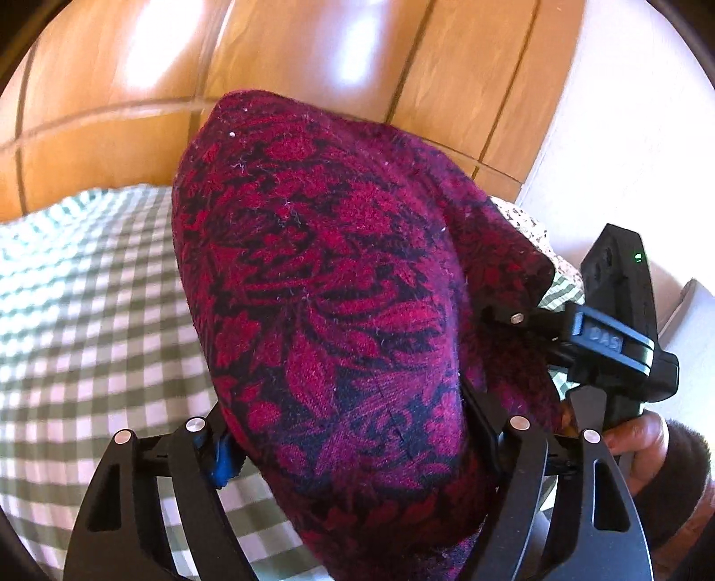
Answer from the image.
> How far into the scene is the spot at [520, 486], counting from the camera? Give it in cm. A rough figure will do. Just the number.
5
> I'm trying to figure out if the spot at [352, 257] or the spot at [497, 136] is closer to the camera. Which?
spot at [352, 257]
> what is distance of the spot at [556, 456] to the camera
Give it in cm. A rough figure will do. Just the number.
6
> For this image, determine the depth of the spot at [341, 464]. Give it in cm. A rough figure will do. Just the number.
6
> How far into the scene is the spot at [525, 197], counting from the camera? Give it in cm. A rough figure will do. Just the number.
95
